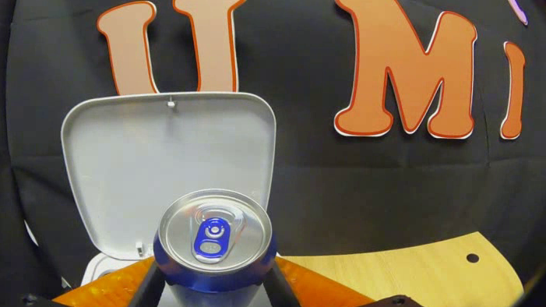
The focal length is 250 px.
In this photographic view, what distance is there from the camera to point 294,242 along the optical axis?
0.585 meters

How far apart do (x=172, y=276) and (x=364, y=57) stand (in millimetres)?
467

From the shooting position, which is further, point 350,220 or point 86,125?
point 350,220

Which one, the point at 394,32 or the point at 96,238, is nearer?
the point at 96,238

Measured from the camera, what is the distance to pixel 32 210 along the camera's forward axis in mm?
457

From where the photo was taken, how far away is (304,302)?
0.302ft

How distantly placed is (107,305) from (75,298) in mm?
17

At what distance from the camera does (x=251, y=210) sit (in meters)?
0.115

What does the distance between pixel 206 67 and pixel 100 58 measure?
0.269 meters

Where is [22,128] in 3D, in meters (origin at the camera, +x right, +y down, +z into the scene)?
(-0.654, -0.065, 0.407)

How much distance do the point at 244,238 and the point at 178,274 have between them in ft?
0.115

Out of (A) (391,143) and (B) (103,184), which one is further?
(A) (391,143)

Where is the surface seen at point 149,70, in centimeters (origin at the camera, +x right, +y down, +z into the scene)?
(-25.1, -19.8, 44.5)

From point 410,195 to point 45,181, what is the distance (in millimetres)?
938

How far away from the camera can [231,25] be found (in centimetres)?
39.7

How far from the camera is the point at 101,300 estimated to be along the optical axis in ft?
0.233

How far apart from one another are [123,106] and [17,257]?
0.711 metres

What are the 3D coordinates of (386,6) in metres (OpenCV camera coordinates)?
(0.253, -0.315, 0.382)

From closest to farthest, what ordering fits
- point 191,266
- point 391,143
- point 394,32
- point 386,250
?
point 191,266 < point 394,32 < point 391,143 < point 386,250

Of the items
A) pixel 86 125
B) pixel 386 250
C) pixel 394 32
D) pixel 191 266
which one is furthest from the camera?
pixel 386 250

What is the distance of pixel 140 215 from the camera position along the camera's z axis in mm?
257

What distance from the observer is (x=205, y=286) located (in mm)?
93

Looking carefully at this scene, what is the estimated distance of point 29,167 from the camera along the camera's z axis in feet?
1.411
